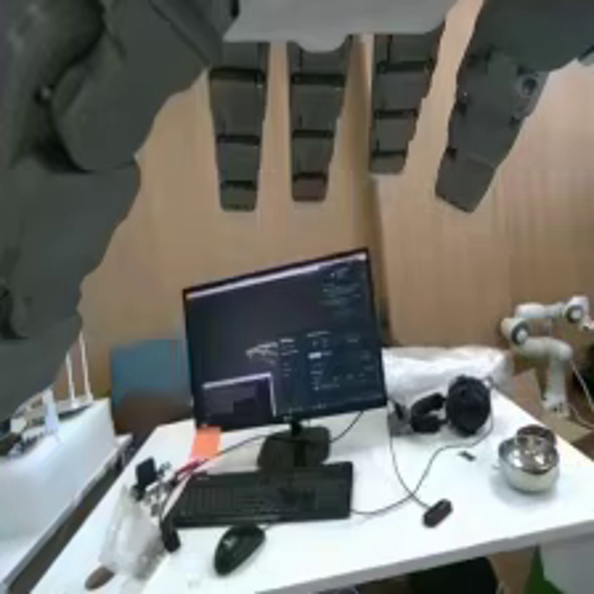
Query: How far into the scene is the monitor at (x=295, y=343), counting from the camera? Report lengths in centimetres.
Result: ~100.3 centimetres
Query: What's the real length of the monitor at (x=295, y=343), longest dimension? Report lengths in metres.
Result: ~0.529 metres
